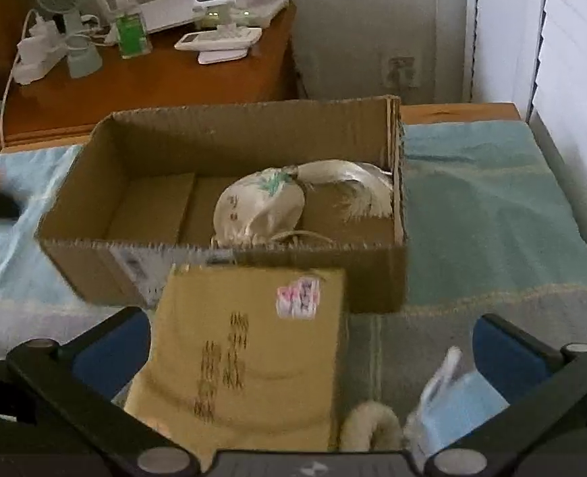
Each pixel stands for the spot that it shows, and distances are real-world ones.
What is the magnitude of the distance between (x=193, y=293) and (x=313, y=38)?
82.3cm

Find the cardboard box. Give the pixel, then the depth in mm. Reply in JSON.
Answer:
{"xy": [230, 276], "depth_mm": 257}

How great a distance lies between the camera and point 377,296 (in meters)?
0.28

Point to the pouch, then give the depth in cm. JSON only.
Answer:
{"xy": [264, 202], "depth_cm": 33.0}

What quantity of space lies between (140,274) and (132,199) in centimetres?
11.7

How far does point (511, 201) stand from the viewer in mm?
342

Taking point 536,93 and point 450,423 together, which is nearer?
point 450,423

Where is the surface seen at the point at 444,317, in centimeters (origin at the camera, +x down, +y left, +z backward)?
(4.8, -8.9, -28.7)

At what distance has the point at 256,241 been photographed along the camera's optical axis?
12.38 inches

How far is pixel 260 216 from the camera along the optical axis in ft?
1.04

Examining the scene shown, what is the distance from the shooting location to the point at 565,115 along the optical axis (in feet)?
1.22

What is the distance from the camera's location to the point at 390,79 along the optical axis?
100.3 centimetres

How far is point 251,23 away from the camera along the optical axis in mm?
764

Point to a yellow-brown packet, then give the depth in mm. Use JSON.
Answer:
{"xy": [243, 357], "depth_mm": 222}

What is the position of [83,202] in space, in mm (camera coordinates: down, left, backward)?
(-24, 151, -339)

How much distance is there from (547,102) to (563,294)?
22.2cm

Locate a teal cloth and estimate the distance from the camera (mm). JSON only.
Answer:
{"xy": [480, 222], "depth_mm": 333}

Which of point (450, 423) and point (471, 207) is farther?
point (471, 207)

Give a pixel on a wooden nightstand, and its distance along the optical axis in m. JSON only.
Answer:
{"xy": [169, 88], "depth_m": 0.677}

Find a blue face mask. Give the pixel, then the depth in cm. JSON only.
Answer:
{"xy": [456, 405], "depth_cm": 20.2}

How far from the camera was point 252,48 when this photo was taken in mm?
730

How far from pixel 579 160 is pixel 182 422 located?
1.123ft

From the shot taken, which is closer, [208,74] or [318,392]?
[318,392]
